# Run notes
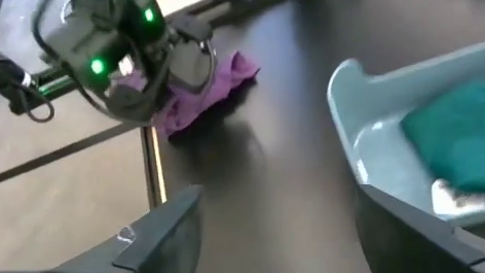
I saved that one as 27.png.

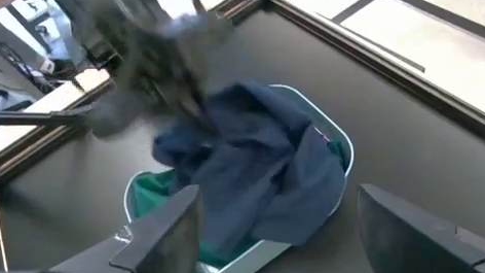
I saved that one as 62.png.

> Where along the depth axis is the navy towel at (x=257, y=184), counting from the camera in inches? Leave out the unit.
15.2
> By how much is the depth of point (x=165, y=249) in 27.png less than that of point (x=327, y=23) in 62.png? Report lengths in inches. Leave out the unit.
24.2
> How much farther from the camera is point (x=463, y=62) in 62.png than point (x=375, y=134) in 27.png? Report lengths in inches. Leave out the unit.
44.8
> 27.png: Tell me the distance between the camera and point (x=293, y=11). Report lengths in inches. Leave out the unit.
23.8
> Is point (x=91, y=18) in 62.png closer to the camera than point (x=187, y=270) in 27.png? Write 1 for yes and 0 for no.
0
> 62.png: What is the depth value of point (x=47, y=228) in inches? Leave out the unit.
23.8
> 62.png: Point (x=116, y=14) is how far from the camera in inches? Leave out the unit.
11.7
